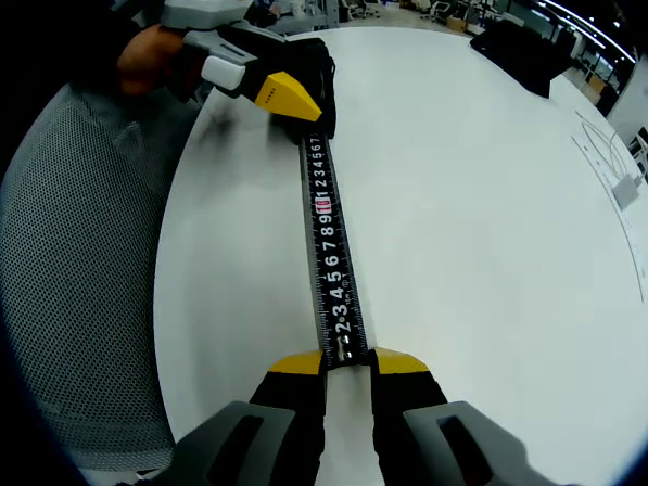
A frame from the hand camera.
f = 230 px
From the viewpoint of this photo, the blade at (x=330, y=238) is 13.7 cm away.
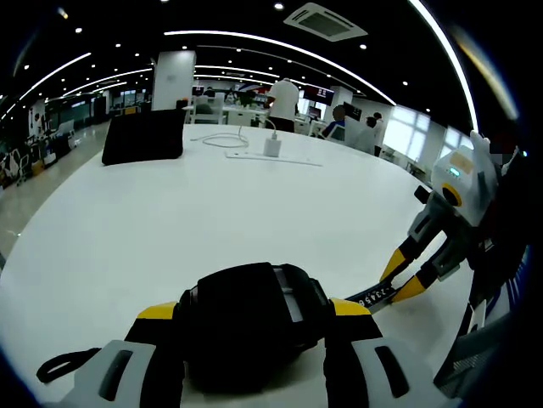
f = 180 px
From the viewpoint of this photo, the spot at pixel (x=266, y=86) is 500.3 cm away.
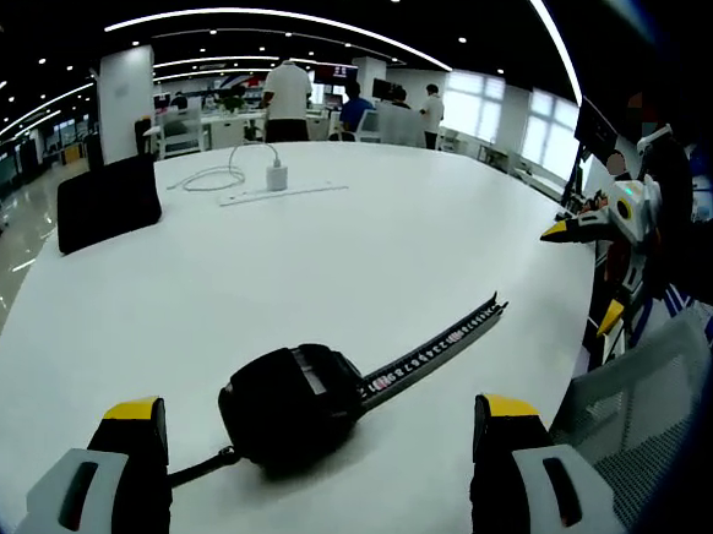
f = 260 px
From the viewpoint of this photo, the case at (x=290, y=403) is 10.3 cm away.
